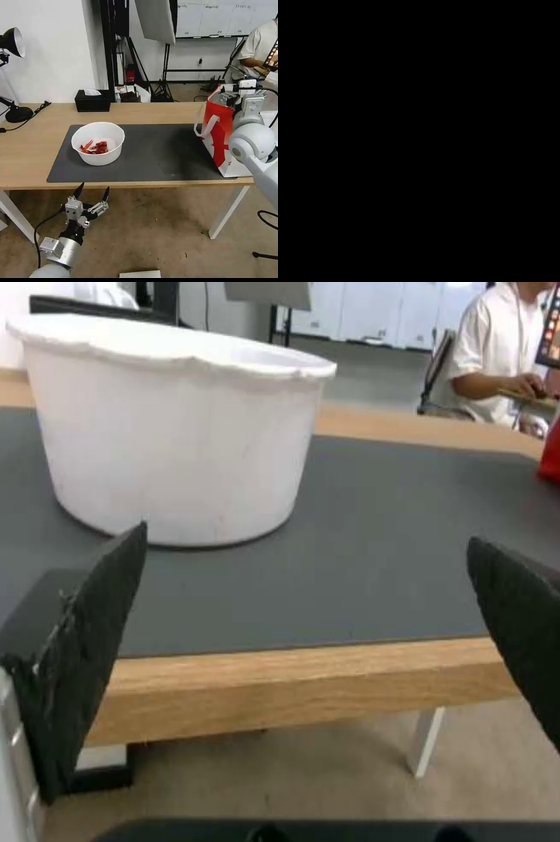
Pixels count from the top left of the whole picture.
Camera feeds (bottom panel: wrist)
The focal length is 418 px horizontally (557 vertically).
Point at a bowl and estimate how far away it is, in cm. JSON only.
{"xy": [171, 428], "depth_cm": 25.8}
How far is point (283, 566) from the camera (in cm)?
31.0
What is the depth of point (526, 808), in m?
1.179
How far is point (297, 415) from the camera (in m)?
0.296
